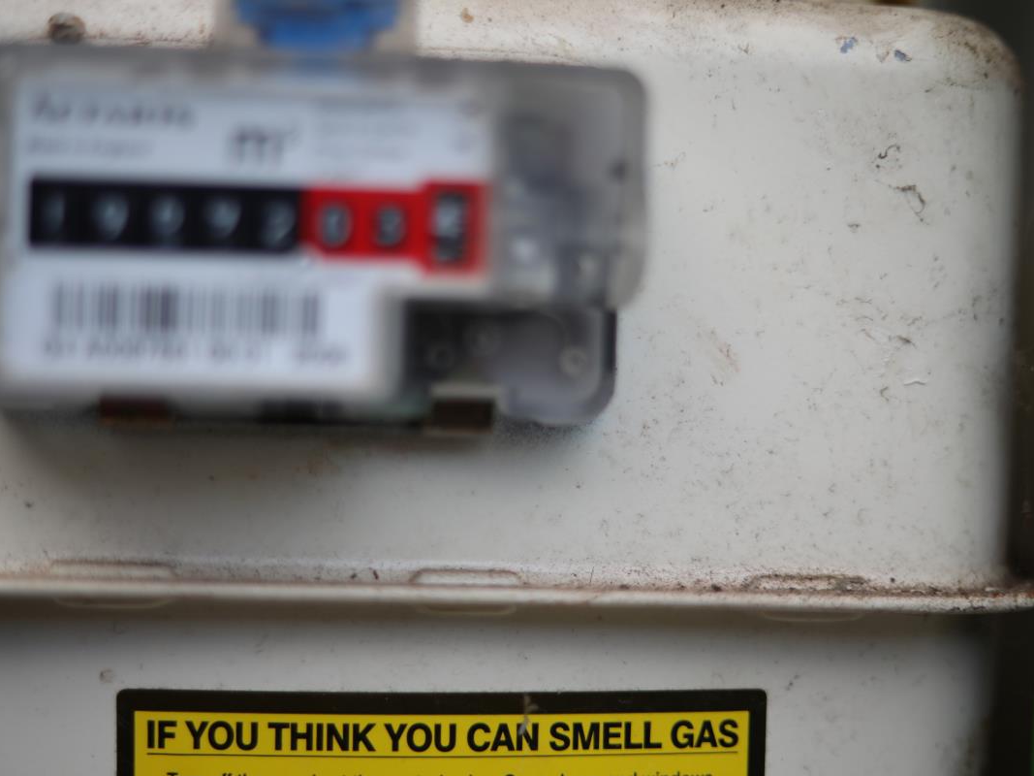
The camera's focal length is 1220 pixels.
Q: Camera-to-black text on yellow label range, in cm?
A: 24.8 centimeters
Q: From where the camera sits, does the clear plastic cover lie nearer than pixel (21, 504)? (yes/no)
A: yes
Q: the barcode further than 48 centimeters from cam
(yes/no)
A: no
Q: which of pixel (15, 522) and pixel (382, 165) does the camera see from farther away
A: pixel (15, 522)
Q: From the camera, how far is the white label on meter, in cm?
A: 19.7 centimeters
